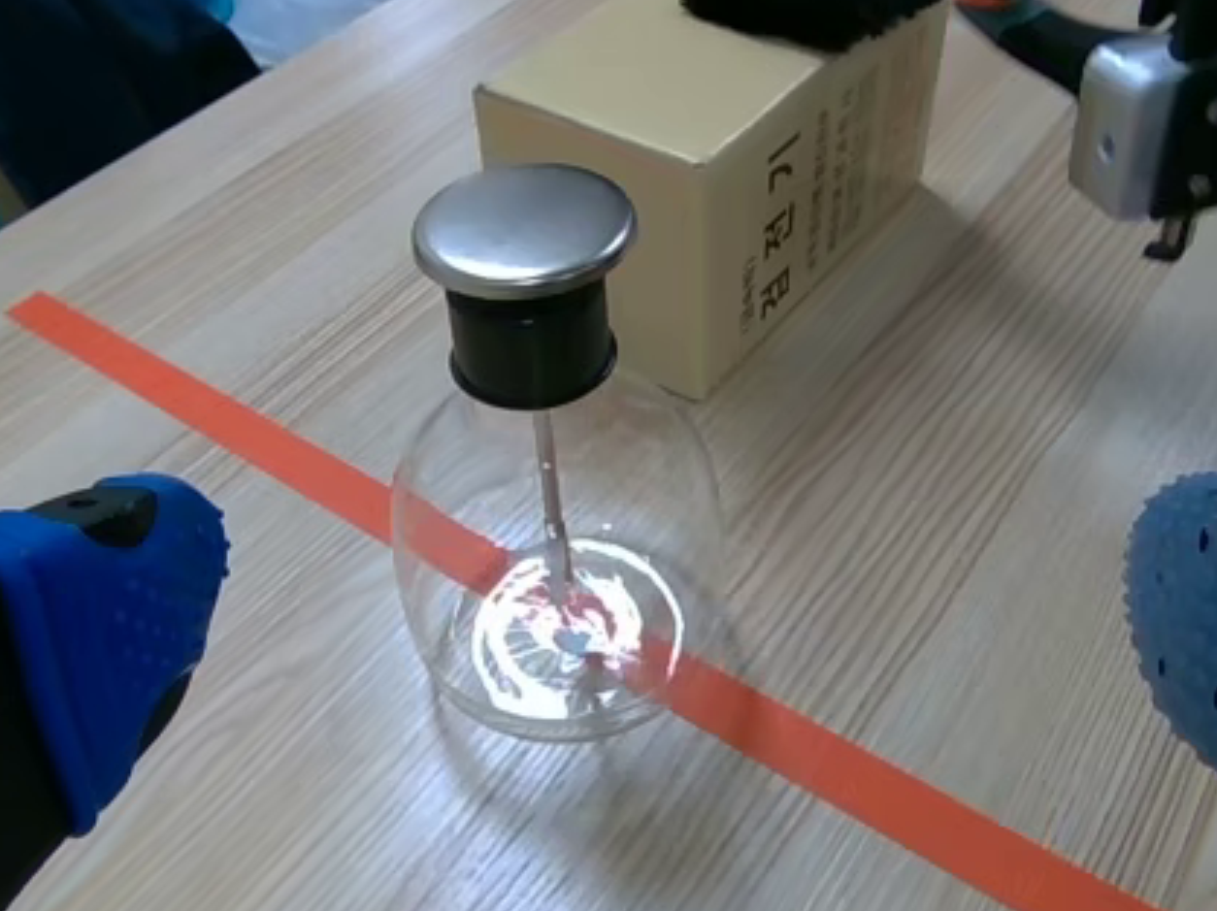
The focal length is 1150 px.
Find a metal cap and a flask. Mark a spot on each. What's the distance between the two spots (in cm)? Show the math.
Metal cap: pixel (510, 234), depth ≈ 24.5 cm
Flask: pixel (557, 510), depth ≈ 27.9 cm
Difference across the image ≈ 6.1 cm
Depth difference = 27.9 - 24.5 = 3.4 cm
Total distance = √(difference across the image² + depth difference²) = √(6.1² + 3.4²) = 7.0 cm
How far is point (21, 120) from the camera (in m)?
0.57
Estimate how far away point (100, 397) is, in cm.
45.5
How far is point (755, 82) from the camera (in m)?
0.38
